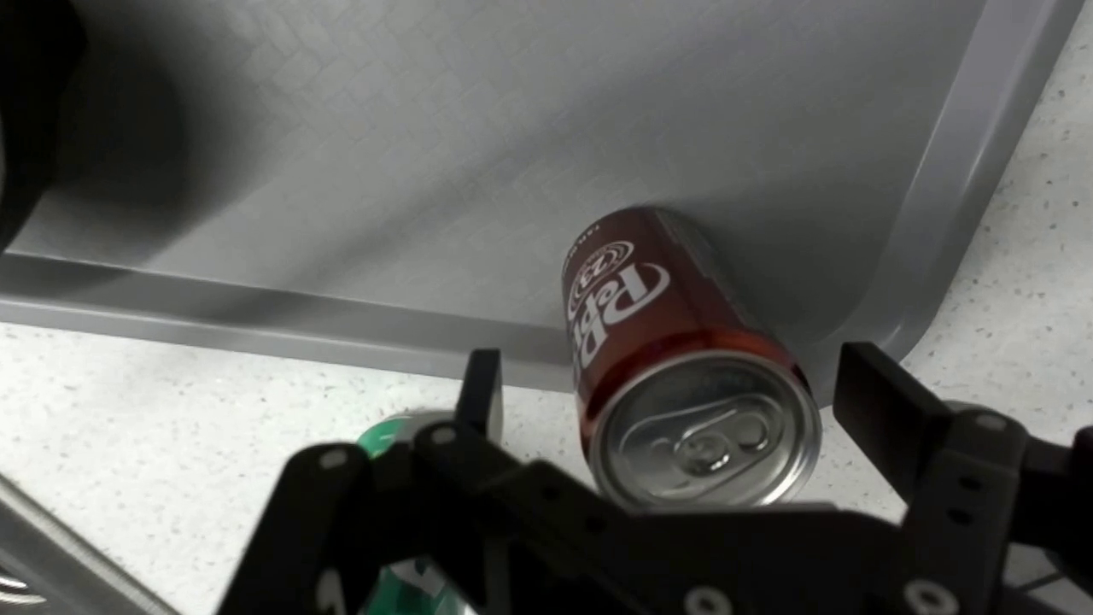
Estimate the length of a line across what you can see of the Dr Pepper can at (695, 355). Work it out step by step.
True size ≈ 5.1 cm
Endpoints: (573, 371), (782, 345)
Size in the image = sqrt((782 - 573)^2 + (371 - 345)^2) = 211 px
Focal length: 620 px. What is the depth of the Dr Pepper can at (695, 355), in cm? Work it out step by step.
Distance from the camera = focal length * true size / size in the image = 620 * 5.1 / 211 = 15.0 cm
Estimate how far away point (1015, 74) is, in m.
0.202
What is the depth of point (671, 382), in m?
0.141
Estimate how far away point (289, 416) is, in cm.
26.4
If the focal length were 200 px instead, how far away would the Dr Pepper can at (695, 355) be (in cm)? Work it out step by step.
Distance from the camera = focal length * true size / size in the image = 200 * 5.1 / 211 = 4.8 cm
